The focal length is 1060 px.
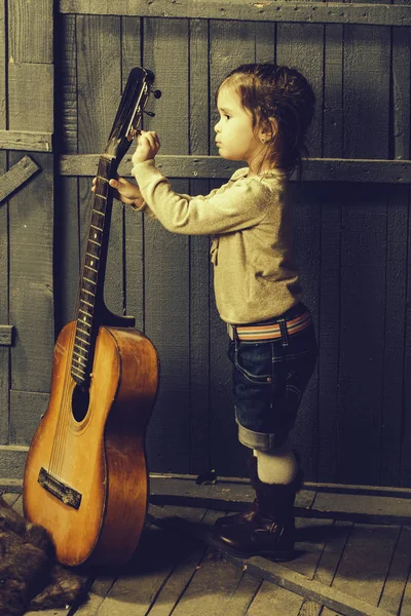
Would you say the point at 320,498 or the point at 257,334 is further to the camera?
the point at 320,498

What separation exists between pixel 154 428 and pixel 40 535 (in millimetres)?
828

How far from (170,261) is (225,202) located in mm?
796

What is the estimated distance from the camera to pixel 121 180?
12.0 feet

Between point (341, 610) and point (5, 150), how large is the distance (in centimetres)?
218

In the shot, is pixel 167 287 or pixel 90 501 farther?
pixel 167 287

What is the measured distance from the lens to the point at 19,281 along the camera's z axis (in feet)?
14.3

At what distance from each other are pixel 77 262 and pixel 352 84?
131 cm

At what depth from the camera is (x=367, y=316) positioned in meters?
4.25

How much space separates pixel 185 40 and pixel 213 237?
2.93ft

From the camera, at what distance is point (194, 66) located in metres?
4.12

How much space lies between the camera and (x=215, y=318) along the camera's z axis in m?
4.32

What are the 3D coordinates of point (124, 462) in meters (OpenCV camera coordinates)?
(-0.28, 0.53, 3.66)

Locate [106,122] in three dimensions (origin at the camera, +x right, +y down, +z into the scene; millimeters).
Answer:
(-392, -734, 4195)

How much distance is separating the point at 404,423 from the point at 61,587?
1557mm

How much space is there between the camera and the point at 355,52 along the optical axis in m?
4.05

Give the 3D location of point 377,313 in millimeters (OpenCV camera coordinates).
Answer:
(688, 23, 4238)

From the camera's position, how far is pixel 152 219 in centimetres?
428

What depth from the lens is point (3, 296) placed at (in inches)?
173

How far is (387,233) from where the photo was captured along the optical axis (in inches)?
164
